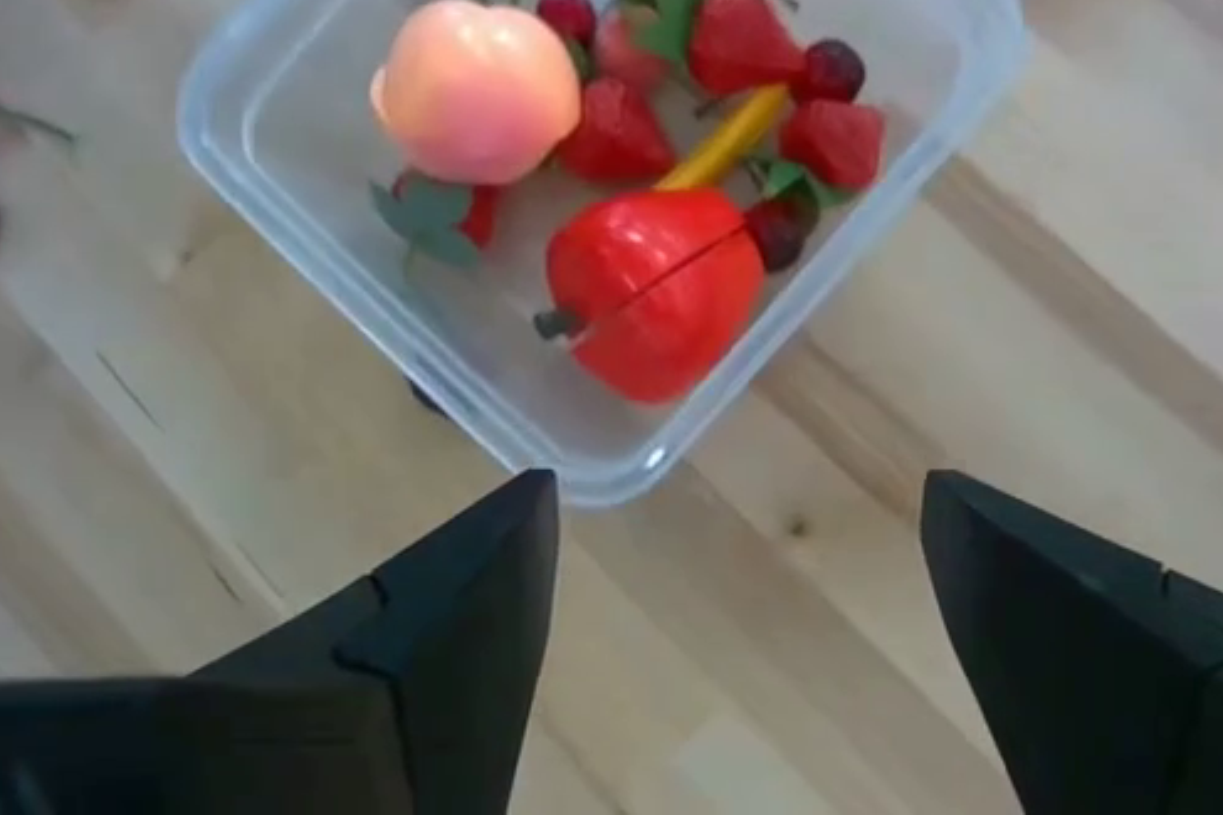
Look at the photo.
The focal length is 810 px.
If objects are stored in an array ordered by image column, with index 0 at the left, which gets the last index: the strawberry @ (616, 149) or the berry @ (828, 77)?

The berry

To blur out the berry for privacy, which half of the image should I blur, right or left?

Right

